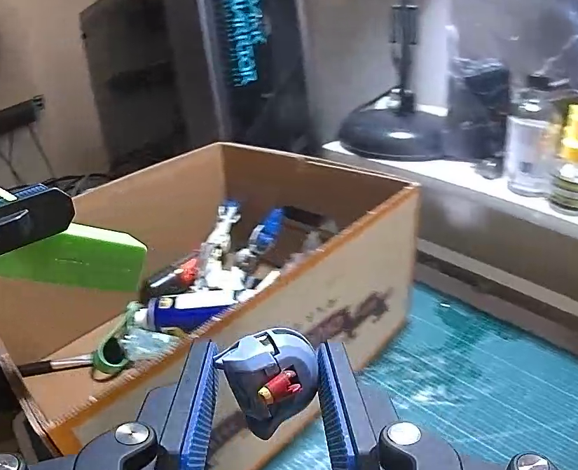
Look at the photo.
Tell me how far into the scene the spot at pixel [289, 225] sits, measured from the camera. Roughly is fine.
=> about 498 mm
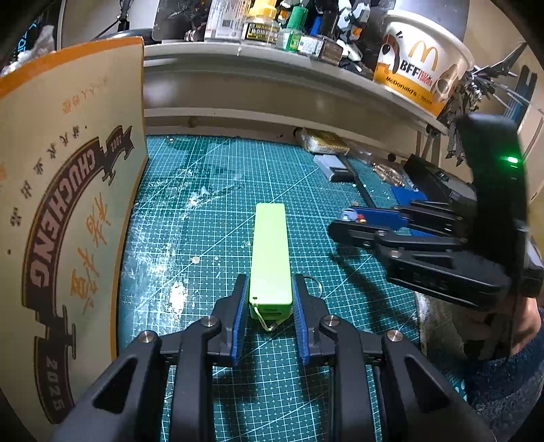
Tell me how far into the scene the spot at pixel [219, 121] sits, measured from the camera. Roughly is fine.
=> about 307 mm
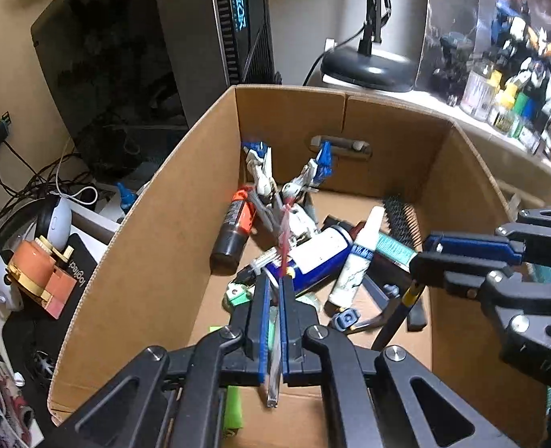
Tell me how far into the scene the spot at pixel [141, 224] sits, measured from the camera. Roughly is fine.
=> about 144 mm
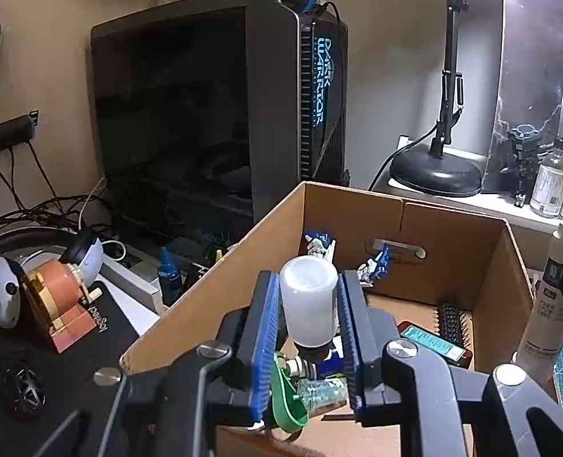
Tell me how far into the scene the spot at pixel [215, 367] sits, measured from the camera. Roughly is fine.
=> about 79 mm
